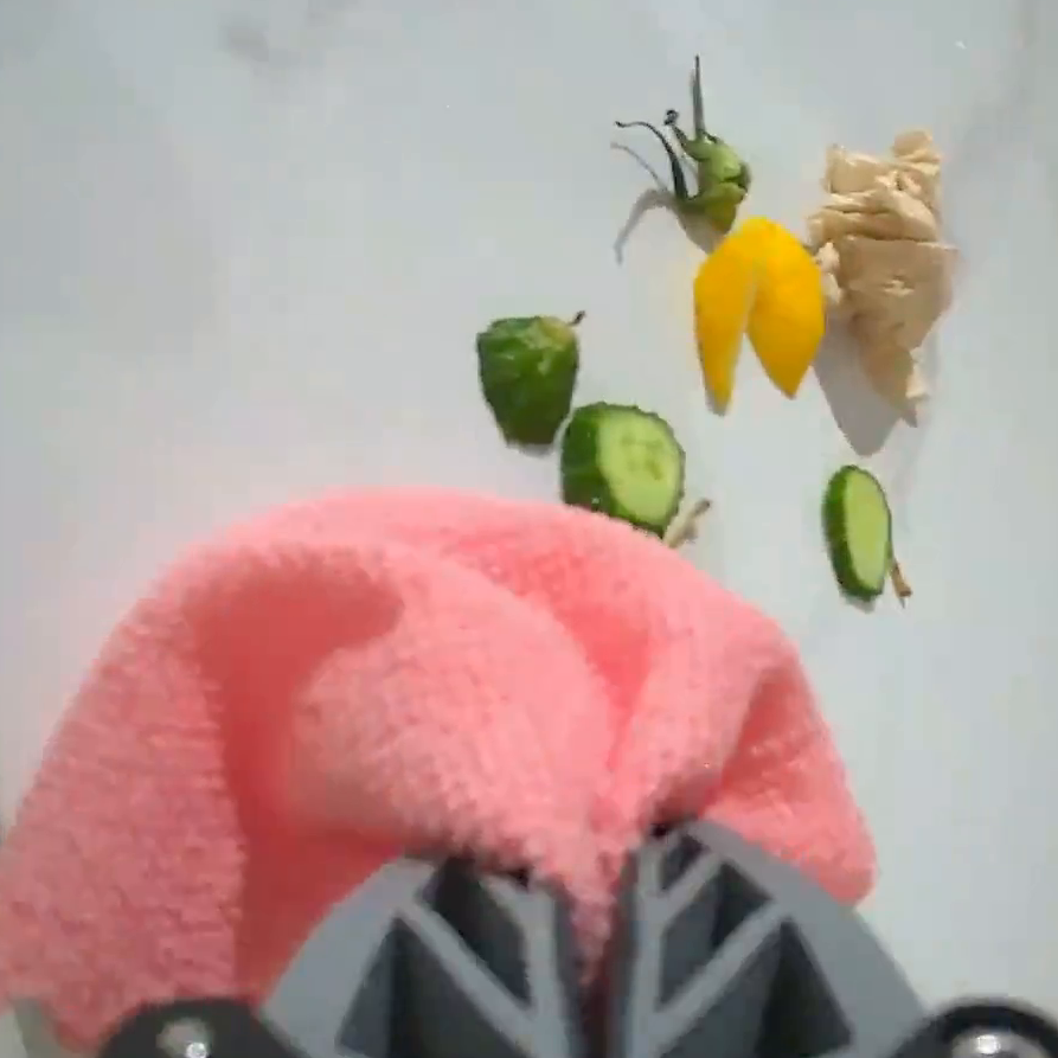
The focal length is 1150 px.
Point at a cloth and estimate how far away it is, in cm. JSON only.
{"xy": [423, 705], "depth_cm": 10.7}
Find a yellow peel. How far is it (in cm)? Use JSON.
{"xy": [771, 316], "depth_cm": 25.5}
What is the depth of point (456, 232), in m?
0.19
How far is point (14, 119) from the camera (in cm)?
12.9
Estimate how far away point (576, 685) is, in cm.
11.4
